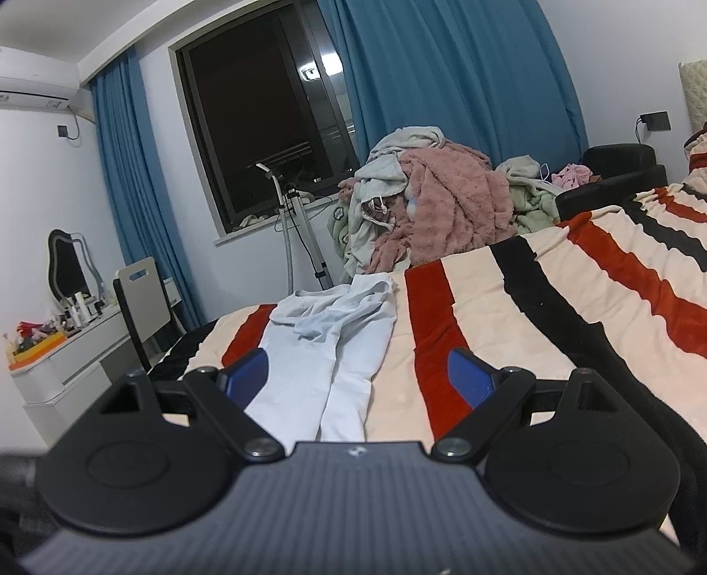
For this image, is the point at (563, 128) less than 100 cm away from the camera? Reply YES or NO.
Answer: NO
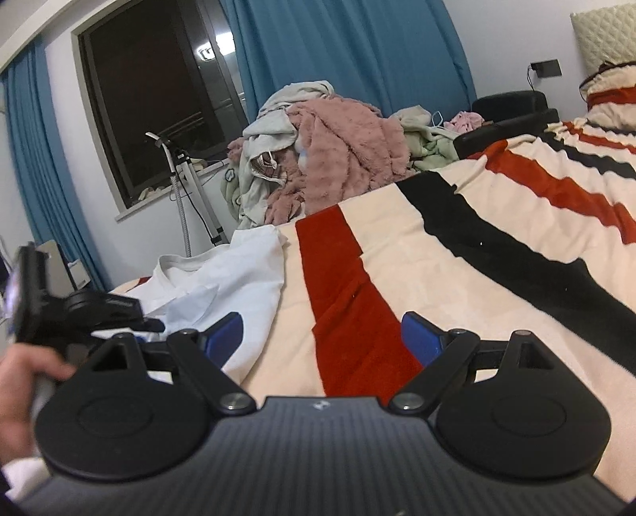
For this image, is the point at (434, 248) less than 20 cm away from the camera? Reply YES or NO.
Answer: NO
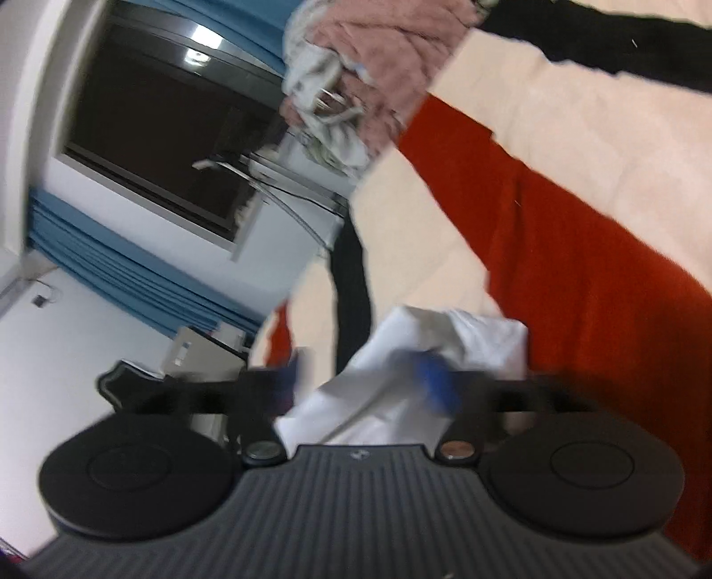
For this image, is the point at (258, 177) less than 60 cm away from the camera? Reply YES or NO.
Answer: NO
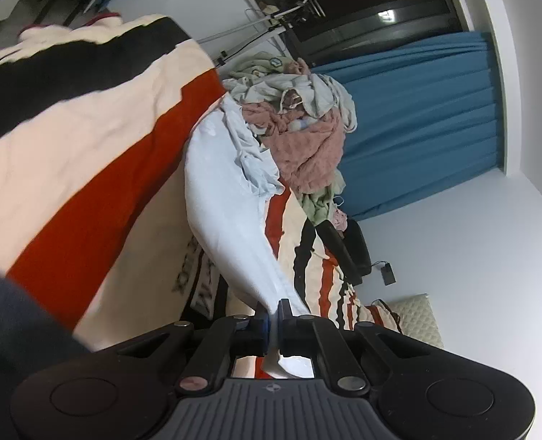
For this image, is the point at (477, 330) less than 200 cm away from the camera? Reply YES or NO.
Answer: YES
